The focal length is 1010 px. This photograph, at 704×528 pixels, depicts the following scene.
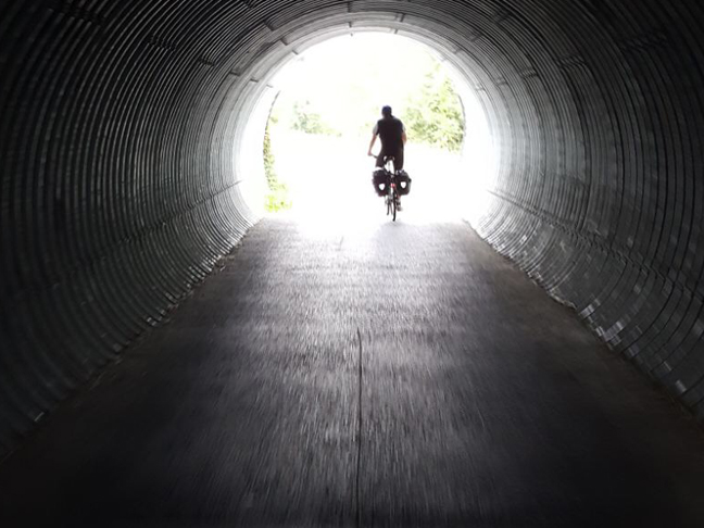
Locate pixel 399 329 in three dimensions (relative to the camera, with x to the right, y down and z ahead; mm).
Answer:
(394, 548, 8390)

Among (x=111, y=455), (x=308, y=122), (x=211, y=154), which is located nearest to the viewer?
(x=111, y=455)

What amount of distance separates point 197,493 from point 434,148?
126 feet

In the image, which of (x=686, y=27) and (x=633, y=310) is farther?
(x=633, y=310)

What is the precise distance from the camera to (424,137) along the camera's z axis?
45340 mm

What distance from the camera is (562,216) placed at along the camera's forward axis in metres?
11.0

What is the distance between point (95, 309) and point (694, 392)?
4.33m

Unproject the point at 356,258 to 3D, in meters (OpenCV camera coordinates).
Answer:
(0.06, -0.07, 12.43)

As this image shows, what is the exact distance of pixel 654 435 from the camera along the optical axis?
5.57m

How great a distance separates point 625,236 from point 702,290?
206cm

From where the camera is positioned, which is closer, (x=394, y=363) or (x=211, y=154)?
(x=394, y=363)

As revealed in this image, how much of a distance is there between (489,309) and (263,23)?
4921mm

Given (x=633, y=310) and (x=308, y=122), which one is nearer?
(x=633, y=310)

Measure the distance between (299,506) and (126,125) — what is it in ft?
17.6

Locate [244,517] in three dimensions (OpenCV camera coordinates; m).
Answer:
(-0.48, 1.13, 4.48)

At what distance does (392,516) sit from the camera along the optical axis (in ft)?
14.6

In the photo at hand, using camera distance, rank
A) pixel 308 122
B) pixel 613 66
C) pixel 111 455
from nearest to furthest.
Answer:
pixel 111 455 < pixel 613 66 < pixel 308 122

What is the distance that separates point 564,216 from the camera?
1086 centimetres

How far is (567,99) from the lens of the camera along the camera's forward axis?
10318 millimetres

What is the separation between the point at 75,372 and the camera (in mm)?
6666

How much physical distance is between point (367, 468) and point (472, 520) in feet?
2.62

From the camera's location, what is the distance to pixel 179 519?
4.47 m

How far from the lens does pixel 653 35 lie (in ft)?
22.1
